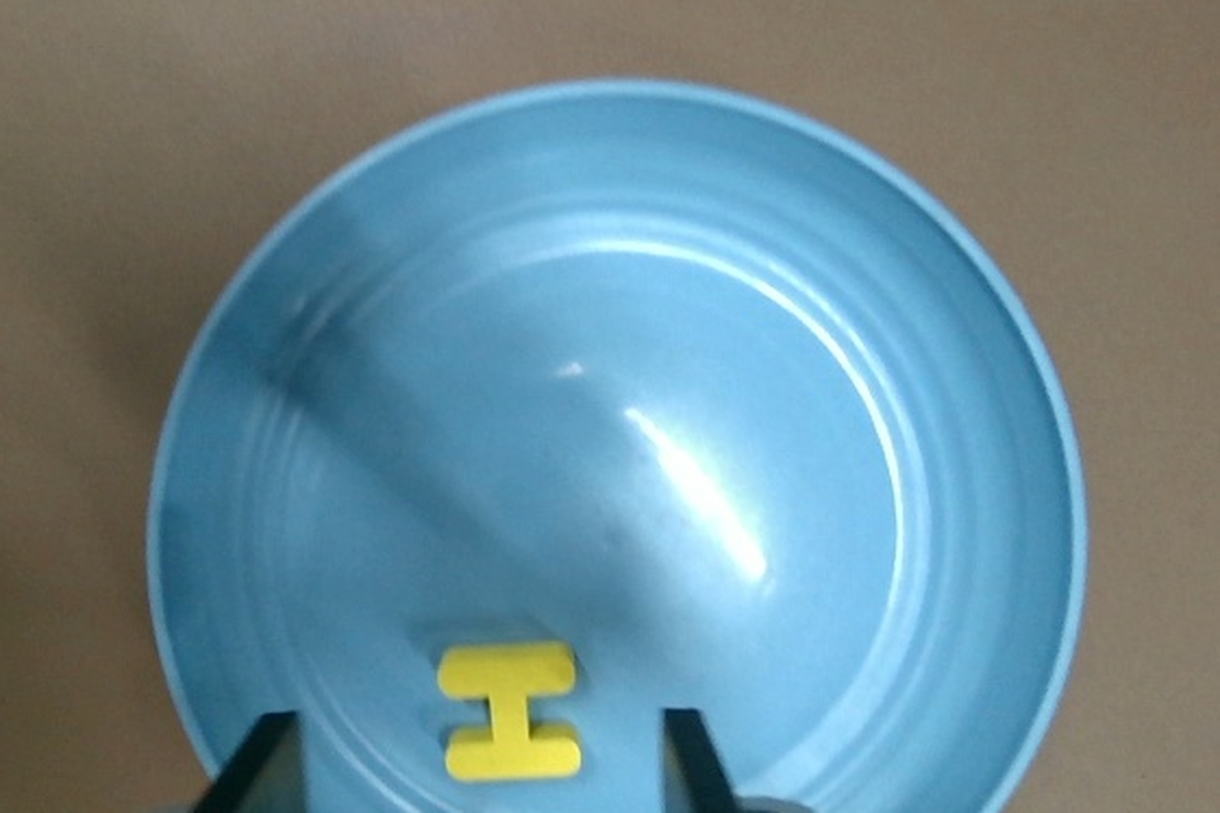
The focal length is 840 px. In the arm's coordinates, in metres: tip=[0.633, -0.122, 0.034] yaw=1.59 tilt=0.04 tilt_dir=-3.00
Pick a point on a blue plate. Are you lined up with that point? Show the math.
Blue plate: at (627, 374)
Going straight down, the gripper lands at: (489, 686)
Gap right in the image ~ 0.032 m
Gap up in the image ~ 0.070 m
Image right, in the arm's axes = (cos(yaw), sin(yaw)) = (cos(1.59), sin(1.59)) = (-0.019, 1.000)
Image up, in the arm's axes = (-sin(yaw), cos(yaw)) = (-1.000, -0.019)
Move = gap right * image right + gap up * image up = 0.032 * (-0.019, 1.000) + 0.070 * (-1.000, -0.019) = (-0.071, 0.031) m
New position = tip + move = (0.633, -0.122) + (-0.071, 0.031) = (0.562, -0.091) m
Length of the move = sqrt((-0.071)**2 + 0.031**2) = 0.077 m
Lined up (within 0.02 m)? 0.077 >= 0.02, so no
